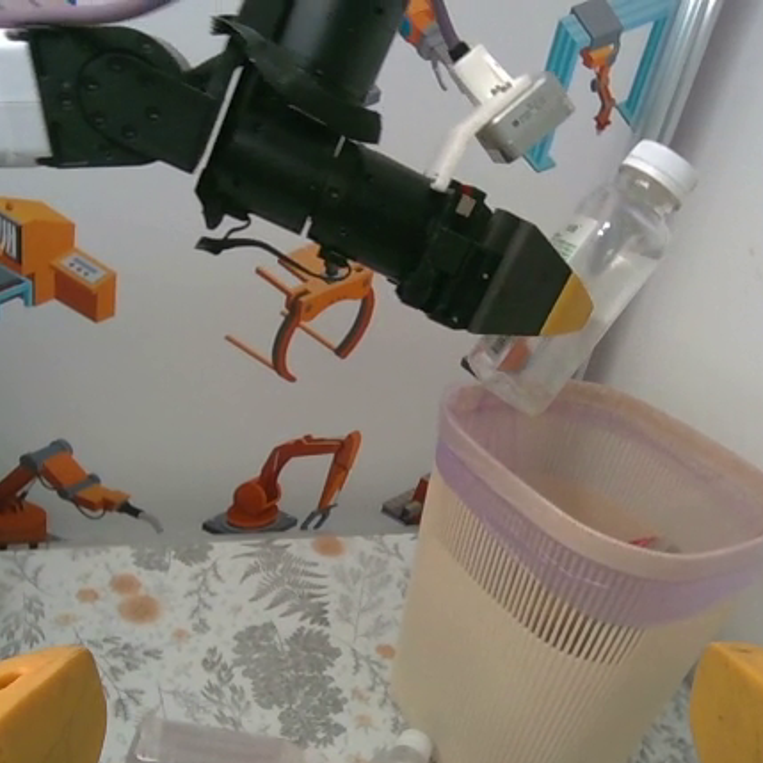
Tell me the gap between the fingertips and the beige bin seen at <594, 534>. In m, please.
0.360 meters
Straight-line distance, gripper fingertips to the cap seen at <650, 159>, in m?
0.360 meters
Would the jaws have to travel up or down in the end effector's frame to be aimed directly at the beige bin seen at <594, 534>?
down
